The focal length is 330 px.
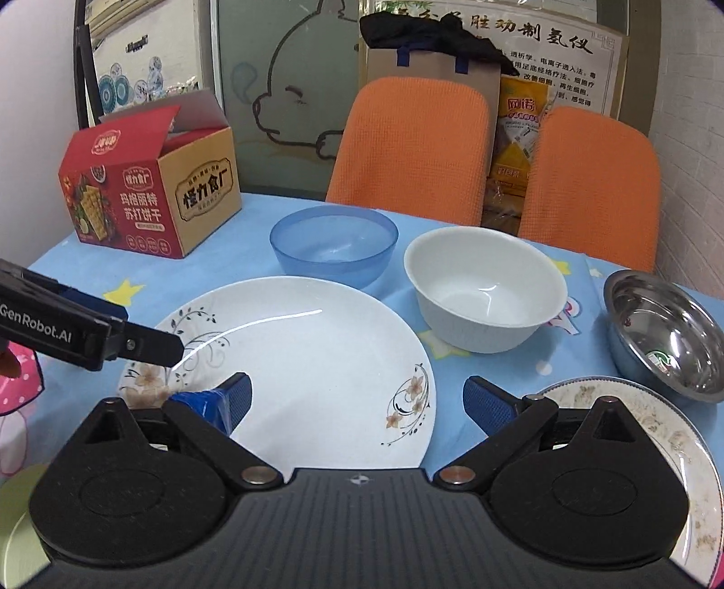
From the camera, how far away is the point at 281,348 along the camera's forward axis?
219mm

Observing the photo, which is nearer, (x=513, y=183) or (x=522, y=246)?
(x=522, y=246)

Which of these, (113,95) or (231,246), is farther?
(113,95)

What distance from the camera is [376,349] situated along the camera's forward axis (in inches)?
7.98

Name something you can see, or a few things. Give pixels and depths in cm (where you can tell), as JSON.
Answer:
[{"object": "white bowl", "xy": [484, 290], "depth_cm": 26.5}, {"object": "red cracker box", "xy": [150, 200], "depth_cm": 27.8}, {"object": "smaller patterned plate", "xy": [676, 439]}, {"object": "blue plastic bowl", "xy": [333, 243], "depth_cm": 31.9}, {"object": "steel bowl", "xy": [665, 331]}, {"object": "large white floral plate", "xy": [308, 358], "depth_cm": 21.4}]

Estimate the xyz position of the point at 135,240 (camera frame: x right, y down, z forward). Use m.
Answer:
(-0.259, -0.062, 0.320)

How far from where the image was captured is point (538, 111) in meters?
0.895

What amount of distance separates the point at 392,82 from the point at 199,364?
0.767m

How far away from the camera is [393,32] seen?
0.808 metres

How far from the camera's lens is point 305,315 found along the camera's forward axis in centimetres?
22.9

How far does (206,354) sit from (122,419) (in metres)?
0.154

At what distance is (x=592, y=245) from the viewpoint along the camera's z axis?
66.7 cm

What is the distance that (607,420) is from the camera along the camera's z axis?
71 mm

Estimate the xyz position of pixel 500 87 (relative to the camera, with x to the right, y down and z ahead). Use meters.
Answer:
(0.453, -0.678, 0.886)

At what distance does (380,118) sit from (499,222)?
1.566 feet

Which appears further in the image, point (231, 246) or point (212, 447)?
point (231, 246)

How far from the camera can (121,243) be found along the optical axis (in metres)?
0.329

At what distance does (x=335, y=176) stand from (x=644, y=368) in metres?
0.784
